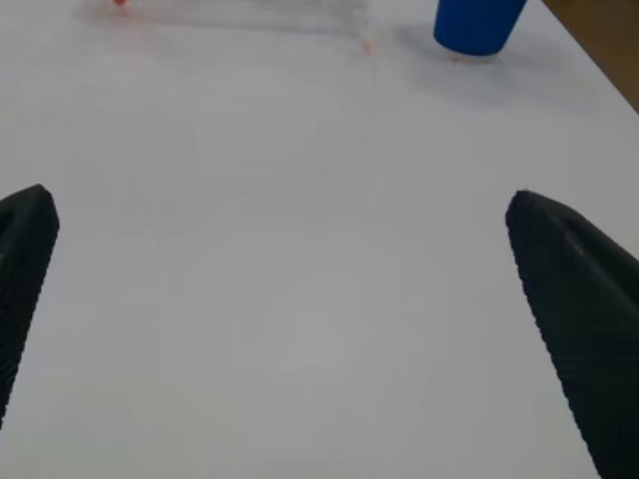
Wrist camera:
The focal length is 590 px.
Operator: What distance separates point (312, 186) from the camera? Use centimetres. Answer in JSON.
Robot: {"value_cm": 36.2}
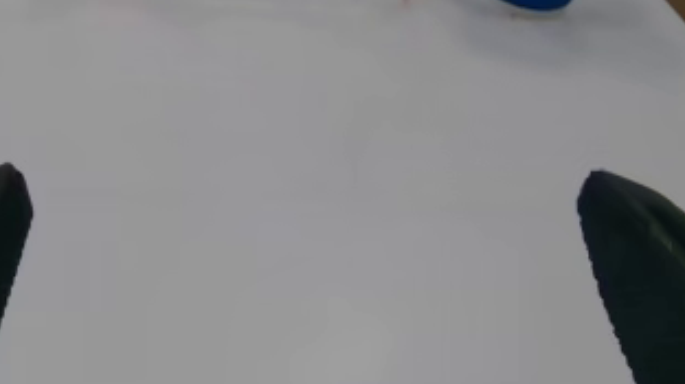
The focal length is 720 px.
Operator: What distance separates point (578, 141) from the camera? Use centimetres. Answer in JSON.
Robot: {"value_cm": 41.4}
